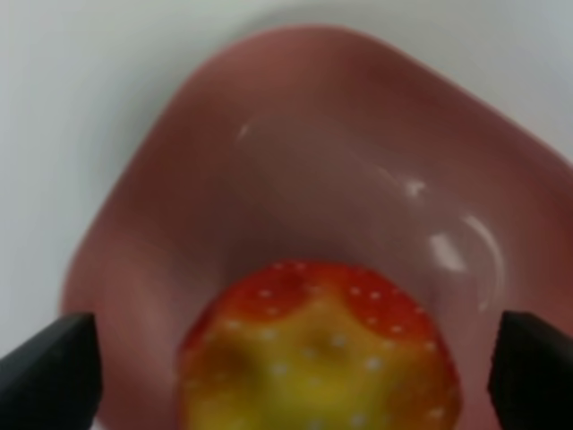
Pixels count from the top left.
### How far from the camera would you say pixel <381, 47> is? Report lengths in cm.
16.6

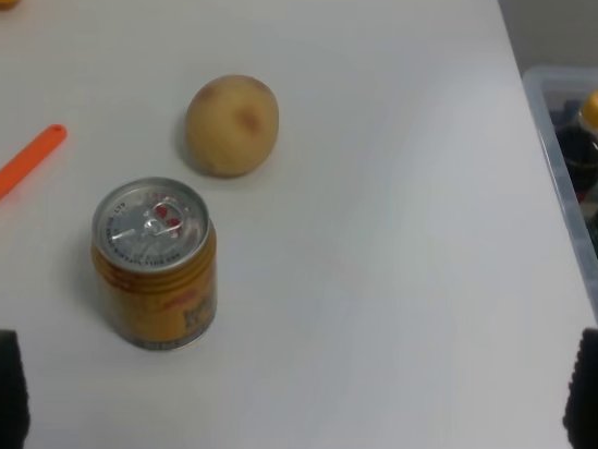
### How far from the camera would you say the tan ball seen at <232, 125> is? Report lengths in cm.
44.4

